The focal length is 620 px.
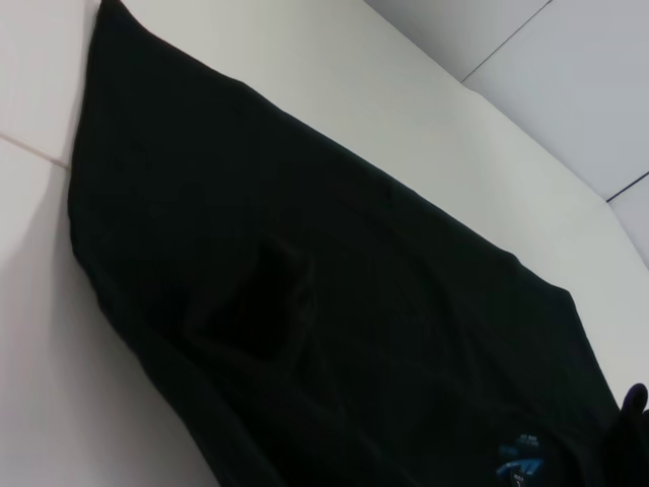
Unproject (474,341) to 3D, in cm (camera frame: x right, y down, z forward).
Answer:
(11.4, 6.9, 45.4)

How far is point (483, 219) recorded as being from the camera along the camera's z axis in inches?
24.84

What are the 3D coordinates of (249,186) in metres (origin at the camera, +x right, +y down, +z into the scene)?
(-0.041, -0.037, 0.374)

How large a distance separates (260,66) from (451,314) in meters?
0.242

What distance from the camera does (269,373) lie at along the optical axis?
0.936ft

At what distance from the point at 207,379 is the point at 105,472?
5.7 cm

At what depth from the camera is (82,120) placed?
311mm

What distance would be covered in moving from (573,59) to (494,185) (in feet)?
1.140

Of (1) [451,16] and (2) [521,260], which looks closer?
(2) [521,260]

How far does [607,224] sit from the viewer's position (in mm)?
1023

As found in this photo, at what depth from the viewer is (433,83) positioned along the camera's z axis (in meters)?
0.810

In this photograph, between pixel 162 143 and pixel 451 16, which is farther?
pixel 451 16

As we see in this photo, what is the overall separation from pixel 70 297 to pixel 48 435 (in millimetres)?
58

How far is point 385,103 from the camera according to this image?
2.098ft

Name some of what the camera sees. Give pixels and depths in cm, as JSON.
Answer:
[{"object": "shirt", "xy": [335, 324], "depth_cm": 35.1}]

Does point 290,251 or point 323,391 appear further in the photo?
point 290,251

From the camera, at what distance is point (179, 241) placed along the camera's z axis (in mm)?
304

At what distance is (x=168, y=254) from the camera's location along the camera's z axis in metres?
0.293
